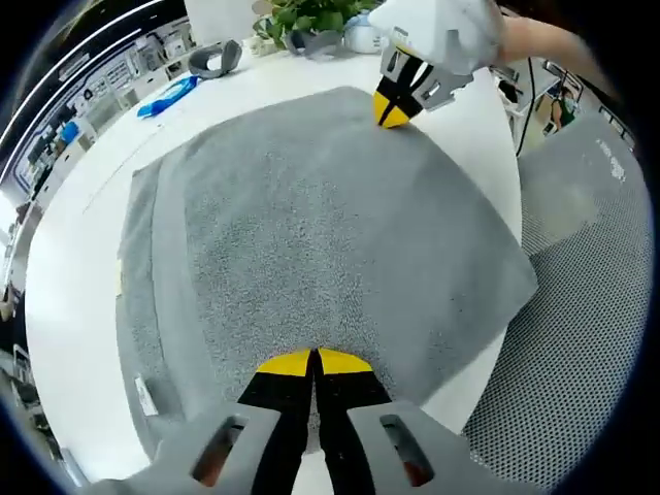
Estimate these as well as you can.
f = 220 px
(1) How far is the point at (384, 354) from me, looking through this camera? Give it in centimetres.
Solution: That's 11.8 cm.
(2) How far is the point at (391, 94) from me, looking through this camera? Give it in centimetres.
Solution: That's 17.2 cm.
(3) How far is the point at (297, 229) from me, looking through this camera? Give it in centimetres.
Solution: That's 15.7 cm.
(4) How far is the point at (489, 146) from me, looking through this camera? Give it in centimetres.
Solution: That's 21.7 cm.
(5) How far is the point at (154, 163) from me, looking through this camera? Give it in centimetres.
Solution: That's 22.5 cm.
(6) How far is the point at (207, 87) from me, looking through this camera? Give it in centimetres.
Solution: That's 36.7 cm.
